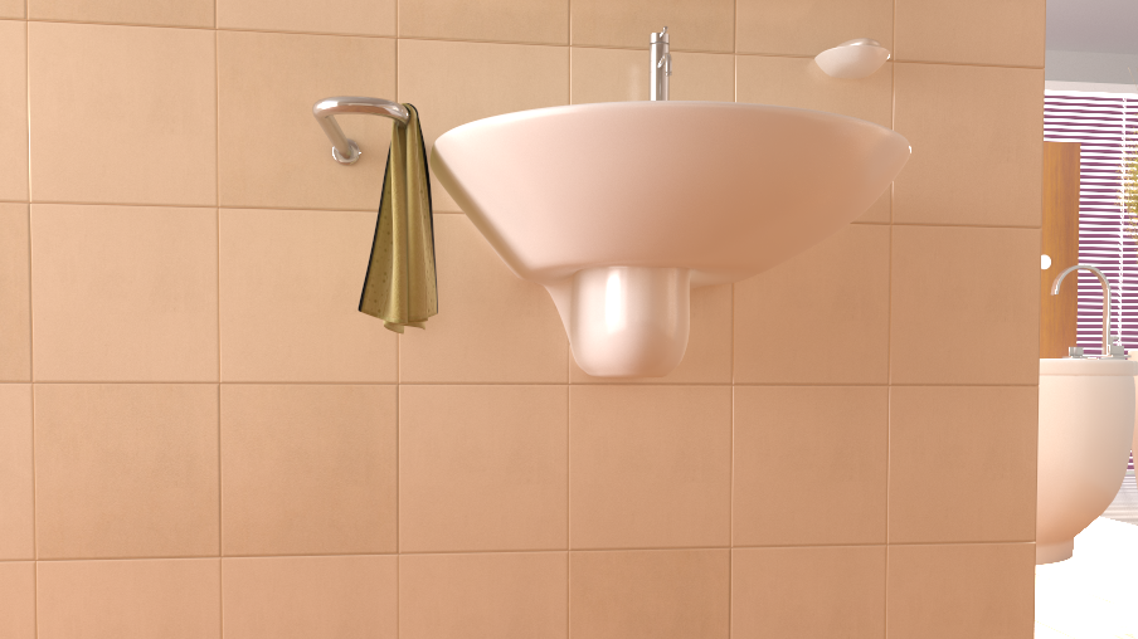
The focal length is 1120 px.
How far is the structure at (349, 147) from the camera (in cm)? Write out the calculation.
Edges: (313, 116), (408, 116)
True size ≈ 13.3 cm
Size in the image = 408 − 313 = 95 px
Depth = focal length × true size / size in the image = 1120 × 13.3 / 95 = 156.8 cm
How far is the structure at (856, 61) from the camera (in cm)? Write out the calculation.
Edges: (823, 72), (886, 48)
True size ≈ 10.8 cm
Size in the image = √((886 − 823)² + (72 − 48)²) = 67 px
Depth = focal length × true size / size in the image = 1120 × 10.8 / 67 = 180.5 cm
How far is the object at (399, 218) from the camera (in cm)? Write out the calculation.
Edges: (414, 107), (375, 317)
True size ≈ 30.1 cm
Size in the image = √((414 − 375)² + (317 − 107)²) = 214 px
Depth = focal length × true size / size in the image = 1120 × 30.1 / 214 = 157.5 cm
